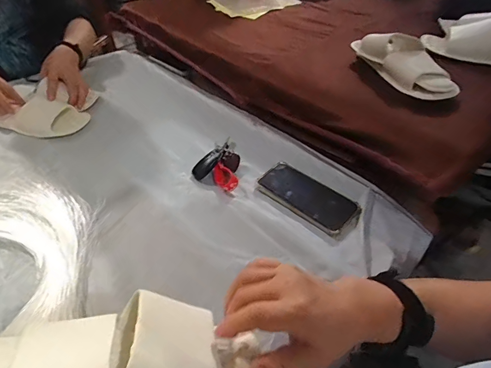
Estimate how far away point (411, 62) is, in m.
0.653
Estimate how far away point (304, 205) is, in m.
0.576
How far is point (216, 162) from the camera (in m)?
0.616
